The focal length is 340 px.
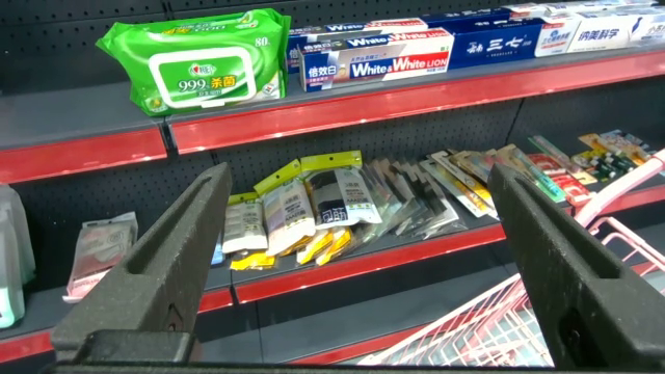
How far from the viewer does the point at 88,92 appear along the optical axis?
50.5 cm

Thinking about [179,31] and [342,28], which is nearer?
[179,31]

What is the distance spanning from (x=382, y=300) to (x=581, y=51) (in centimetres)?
80.1

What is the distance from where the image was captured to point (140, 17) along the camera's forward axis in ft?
1.959

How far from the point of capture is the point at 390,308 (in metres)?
1.045

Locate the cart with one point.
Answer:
(473, 312)

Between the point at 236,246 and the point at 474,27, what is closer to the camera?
the point at 474,27

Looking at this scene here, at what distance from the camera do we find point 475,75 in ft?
1.664

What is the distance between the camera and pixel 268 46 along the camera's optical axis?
411 millimetres

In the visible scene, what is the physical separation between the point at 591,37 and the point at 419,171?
0.448 metres

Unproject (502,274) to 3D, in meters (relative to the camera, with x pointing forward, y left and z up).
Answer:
(1.105, -0.560, -0.276)

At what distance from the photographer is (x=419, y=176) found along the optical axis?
88.7cm

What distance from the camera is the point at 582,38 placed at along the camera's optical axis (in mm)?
548

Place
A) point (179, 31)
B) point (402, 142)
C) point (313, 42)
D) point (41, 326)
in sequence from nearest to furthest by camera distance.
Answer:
point (179, 31)
point (313, 42)
point (41, 326)
point (402, 142)

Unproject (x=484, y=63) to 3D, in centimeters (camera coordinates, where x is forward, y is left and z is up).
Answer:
(53.3, -24.3, 19.6)

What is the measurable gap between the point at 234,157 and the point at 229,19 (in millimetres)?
441

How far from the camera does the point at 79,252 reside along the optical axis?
0.746 meters

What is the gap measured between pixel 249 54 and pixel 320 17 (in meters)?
0.325
